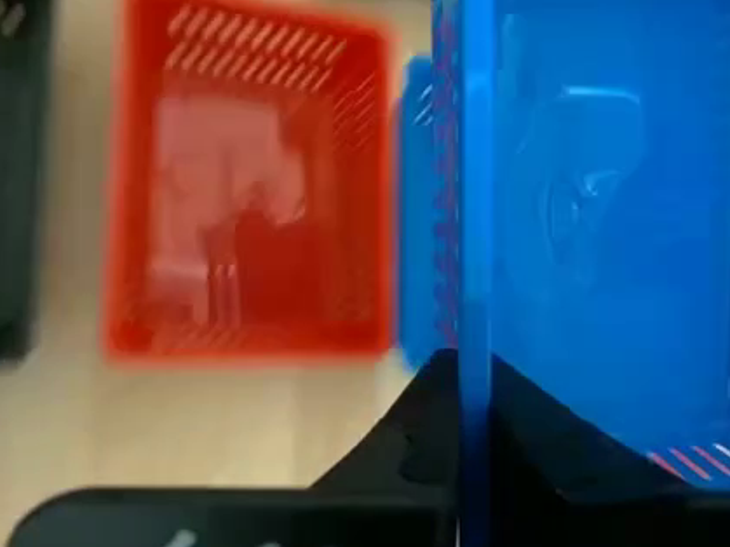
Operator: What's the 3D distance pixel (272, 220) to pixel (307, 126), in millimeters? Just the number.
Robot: 52
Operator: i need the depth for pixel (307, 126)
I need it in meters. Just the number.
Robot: 0.291
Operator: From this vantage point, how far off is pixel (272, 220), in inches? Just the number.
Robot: 11.2
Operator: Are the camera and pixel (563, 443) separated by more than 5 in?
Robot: No.
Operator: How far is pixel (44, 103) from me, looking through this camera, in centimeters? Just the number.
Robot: 21.0
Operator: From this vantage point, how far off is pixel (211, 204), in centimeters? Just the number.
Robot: 27.5
